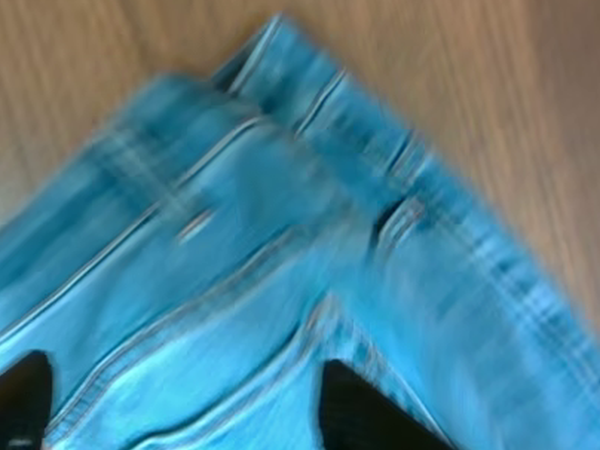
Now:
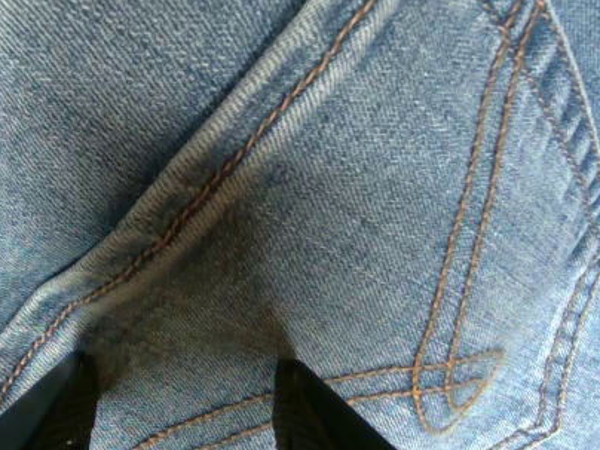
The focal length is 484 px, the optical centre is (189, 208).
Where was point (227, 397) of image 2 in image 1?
out of view
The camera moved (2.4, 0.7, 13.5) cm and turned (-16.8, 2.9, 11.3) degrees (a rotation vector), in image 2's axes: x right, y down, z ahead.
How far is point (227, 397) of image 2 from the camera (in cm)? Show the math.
Match in image 1: out of view, so can't triangulate
Depth: about 10.6 cm
